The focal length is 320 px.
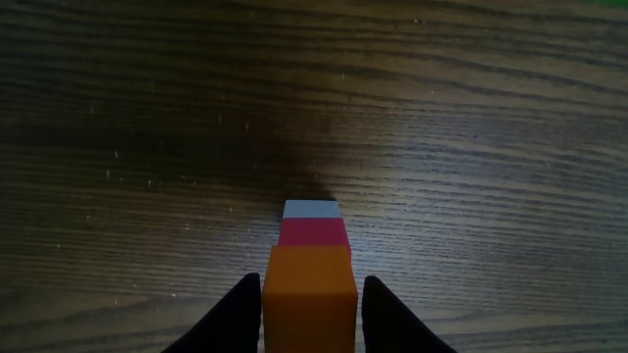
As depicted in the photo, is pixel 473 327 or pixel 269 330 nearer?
pixel 269 330

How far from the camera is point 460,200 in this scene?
160mm

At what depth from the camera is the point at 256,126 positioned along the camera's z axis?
0.150 meters

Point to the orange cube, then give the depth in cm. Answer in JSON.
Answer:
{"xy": [309, 309], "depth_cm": 8.6}

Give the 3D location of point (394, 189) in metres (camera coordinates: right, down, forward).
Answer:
(0.043, 0.006, 0.158)

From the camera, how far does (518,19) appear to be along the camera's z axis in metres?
0.139

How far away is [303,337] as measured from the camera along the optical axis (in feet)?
0.290

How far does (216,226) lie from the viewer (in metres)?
0.163

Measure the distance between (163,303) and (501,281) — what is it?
18.6 centimetres

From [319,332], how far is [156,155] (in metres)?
0.114

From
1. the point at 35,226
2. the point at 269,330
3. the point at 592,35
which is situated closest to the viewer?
the point at 269,330

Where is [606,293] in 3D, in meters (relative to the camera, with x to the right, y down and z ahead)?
(0.165, 0.064, 0.174)

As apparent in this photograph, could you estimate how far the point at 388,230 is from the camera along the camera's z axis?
16.4 cm

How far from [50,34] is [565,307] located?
0.295m

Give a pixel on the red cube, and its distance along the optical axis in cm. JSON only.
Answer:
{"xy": [314, 232], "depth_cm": 11.9}

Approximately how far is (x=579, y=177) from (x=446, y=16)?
0.344ft

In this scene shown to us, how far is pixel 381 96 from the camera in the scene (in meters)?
0.147

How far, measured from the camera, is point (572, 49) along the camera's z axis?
0.467 feet

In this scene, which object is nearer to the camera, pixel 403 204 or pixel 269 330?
pixel 269 330
